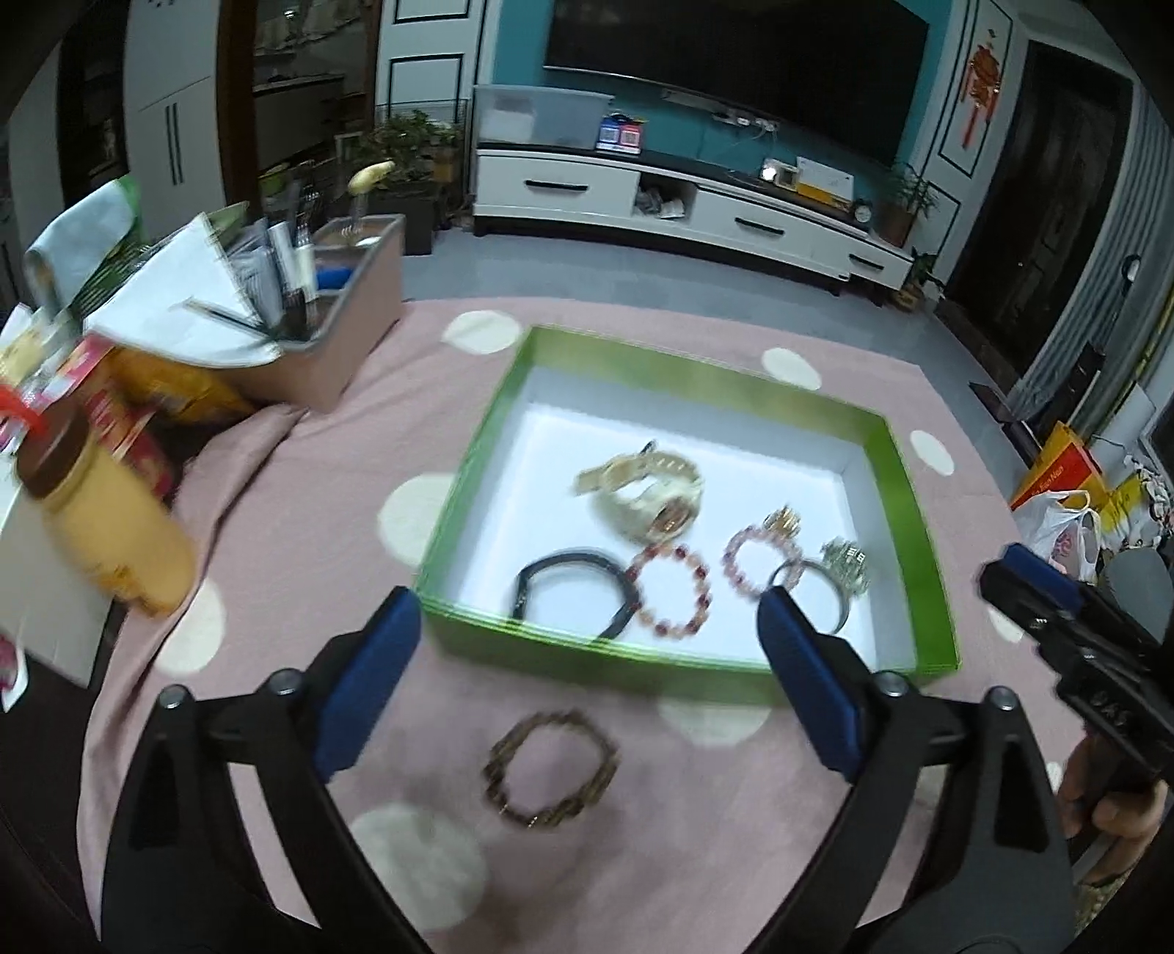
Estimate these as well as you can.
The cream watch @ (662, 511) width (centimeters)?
6 centimeters
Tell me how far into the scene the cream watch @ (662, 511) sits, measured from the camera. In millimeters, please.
258 millimeters
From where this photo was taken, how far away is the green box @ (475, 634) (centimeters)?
17 centimeters
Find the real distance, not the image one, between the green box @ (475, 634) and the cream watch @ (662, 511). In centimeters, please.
13 centimeters
